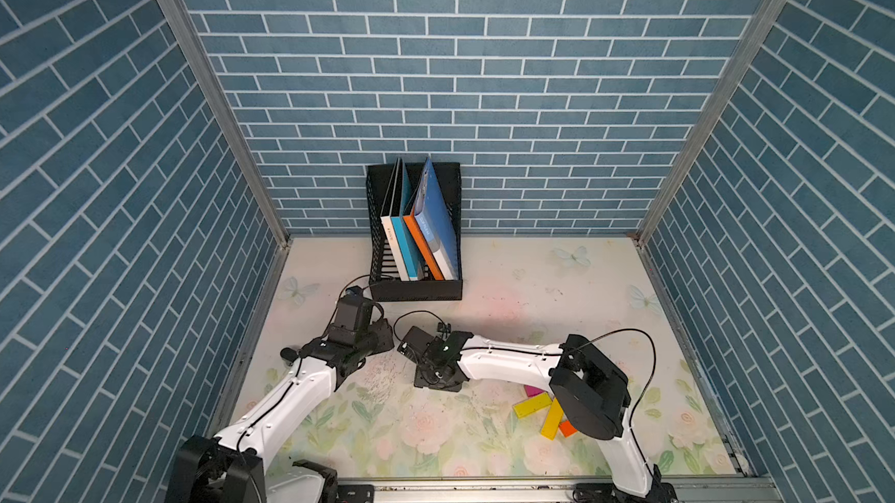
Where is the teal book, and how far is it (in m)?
(406, 238), 0.898 m
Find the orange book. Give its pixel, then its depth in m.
(437, 276), 1.013 m
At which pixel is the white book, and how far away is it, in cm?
(389, 225), 86.2 cm
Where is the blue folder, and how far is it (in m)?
(433, 221), 0.903 m
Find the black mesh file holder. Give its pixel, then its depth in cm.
(384, 281), 112.4 cm
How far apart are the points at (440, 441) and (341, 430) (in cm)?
22.5
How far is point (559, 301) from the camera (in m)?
1.09
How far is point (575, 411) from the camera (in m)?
0.52
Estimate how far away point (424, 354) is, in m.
0.71
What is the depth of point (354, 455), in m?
0.82
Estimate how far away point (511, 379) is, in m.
0.60
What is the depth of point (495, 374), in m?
0.61
